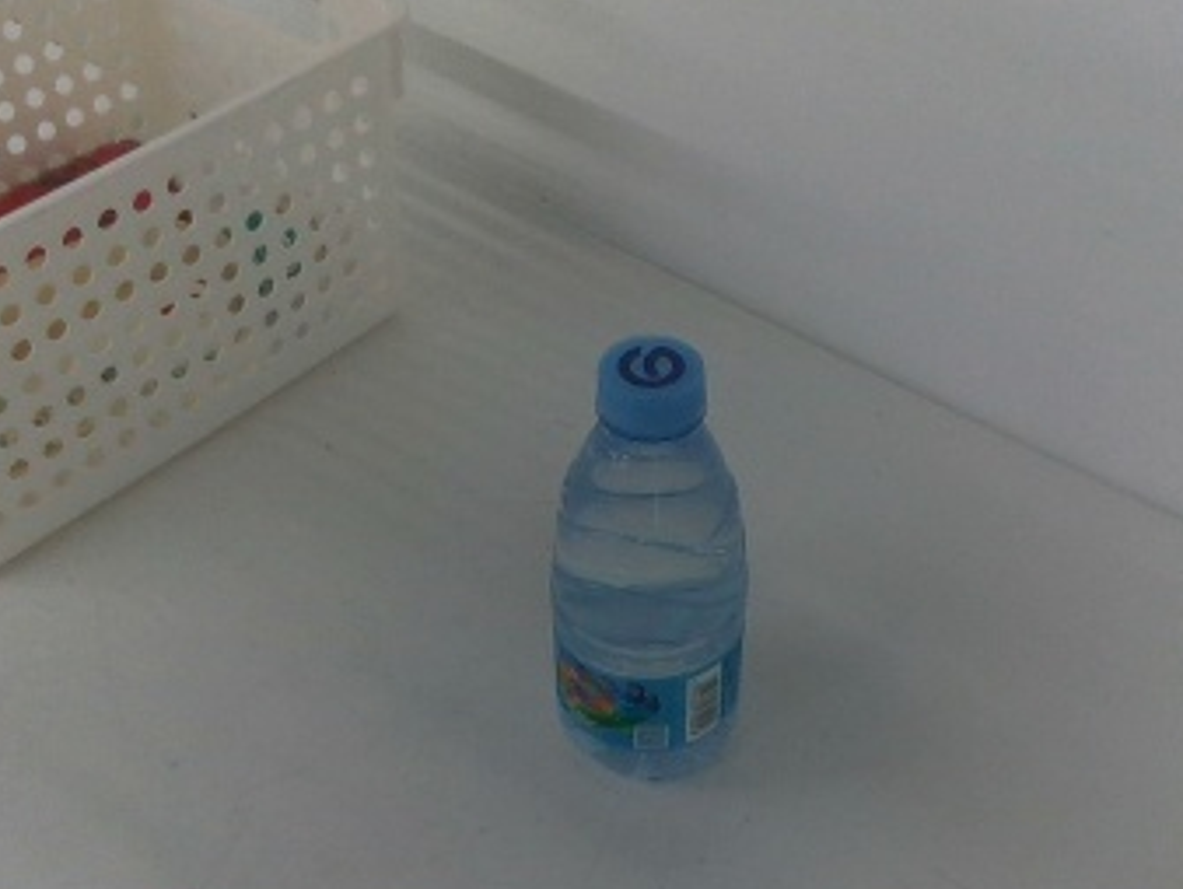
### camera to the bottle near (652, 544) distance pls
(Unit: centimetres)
47.2 centimetres

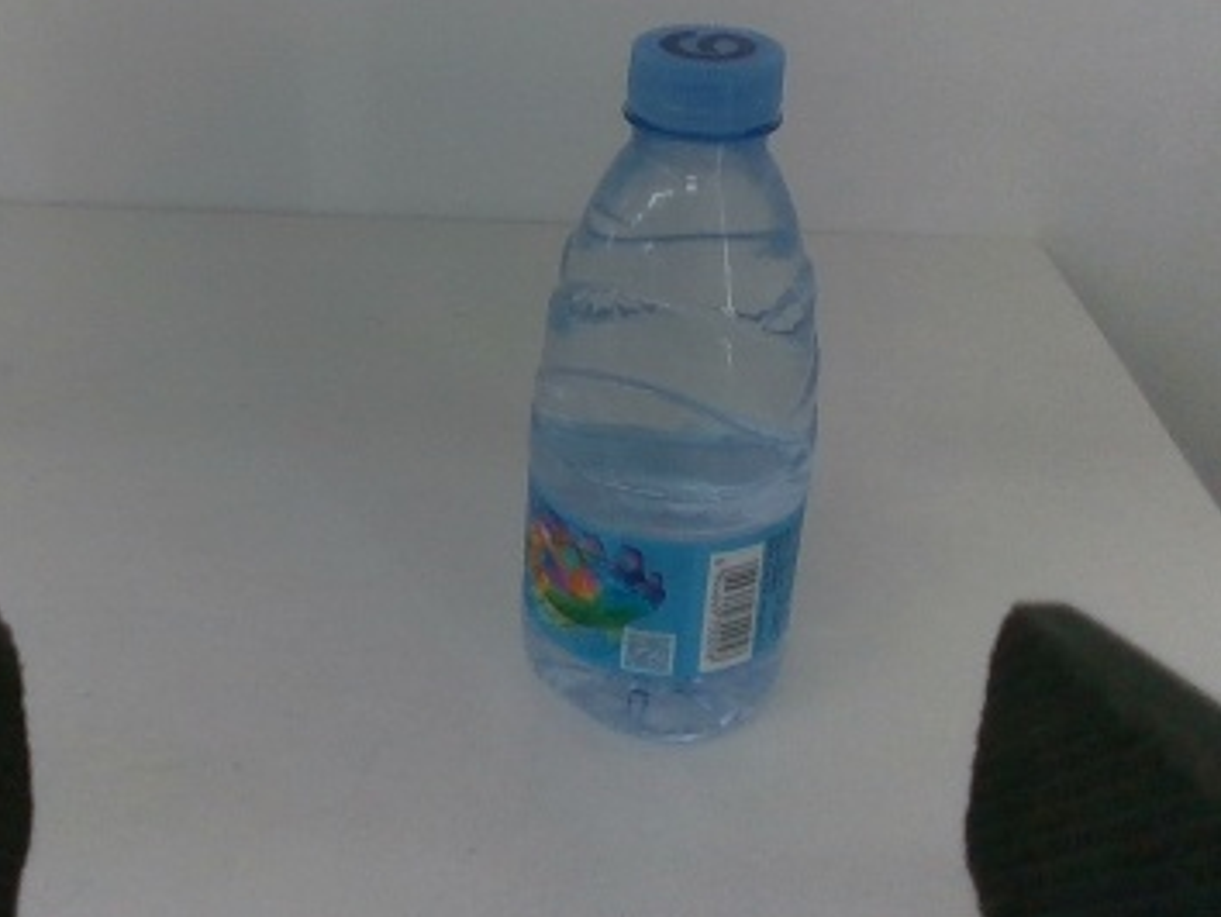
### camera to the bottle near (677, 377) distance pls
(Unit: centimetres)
34.0 centimetres

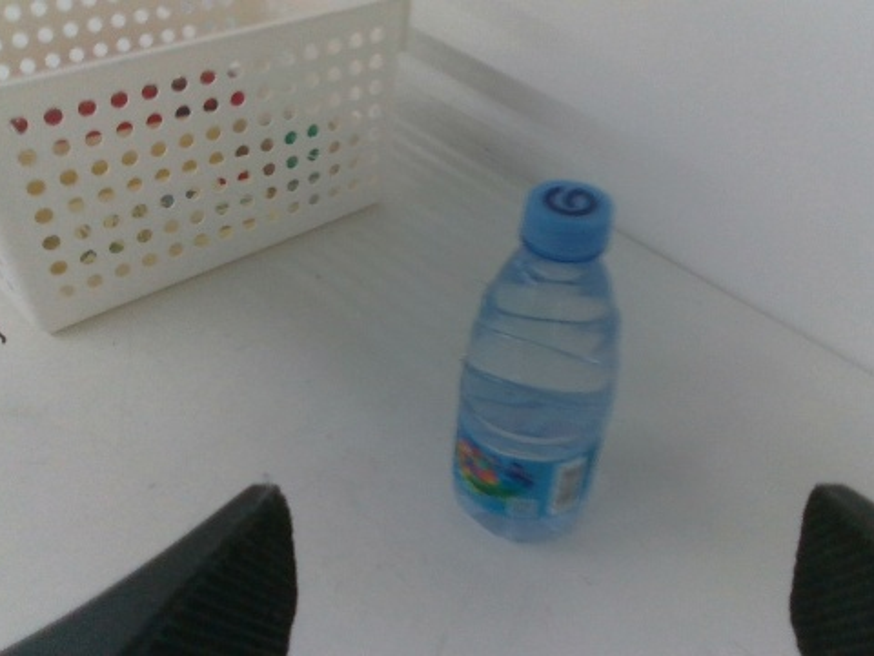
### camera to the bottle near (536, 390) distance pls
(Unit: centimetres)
30.8 centimetres

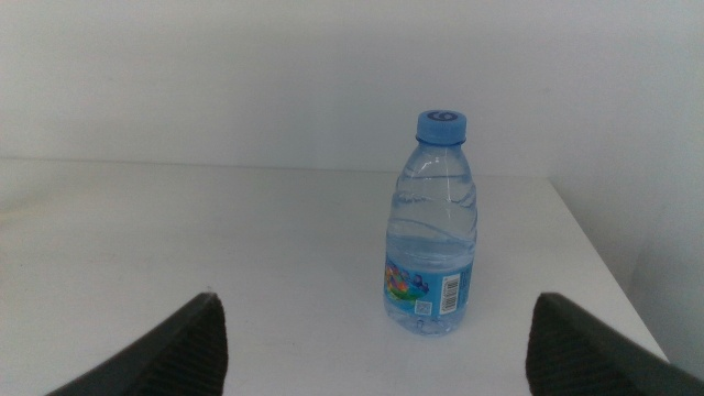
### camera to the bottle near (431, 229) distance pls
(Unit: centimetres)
34.2 centimetres

